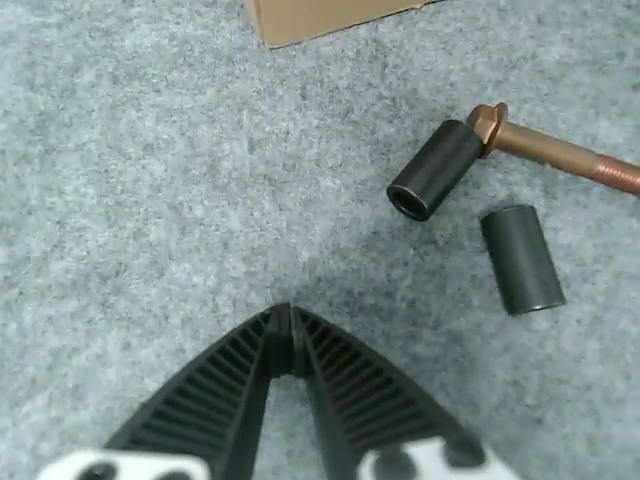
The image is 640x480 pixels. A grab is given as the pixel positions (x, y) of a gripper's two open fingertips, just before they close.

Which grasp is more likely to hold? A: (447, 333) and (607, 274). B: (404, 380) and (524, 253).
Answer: A

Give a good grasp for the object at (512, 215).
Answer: [[459, 274], [567, 252]]

